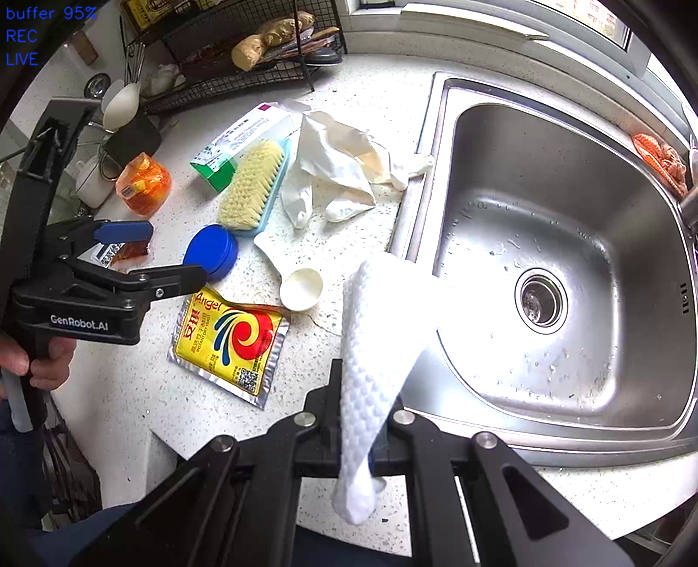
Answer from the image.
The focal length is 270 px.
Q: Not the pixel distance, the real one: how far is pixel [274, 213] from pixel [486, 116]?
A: 27.7 cm
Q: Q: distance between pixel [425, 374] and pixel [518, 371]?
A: 22.0 cm
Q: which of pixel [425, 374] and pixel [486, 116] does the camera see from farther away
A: pixel [486, 116]
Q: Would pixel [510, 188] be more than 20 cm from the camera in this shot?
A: yes
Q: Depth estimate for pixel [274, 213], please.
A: 19.4 cm
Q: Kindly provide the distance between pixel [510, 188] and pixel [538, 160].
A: 7.2 cm
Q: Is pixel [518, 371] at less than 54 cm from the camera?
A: yes
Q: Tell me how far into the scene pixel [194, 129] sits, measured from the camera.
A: 27.0 cm
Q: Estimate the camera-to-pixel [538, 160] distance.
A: 27.0 cm
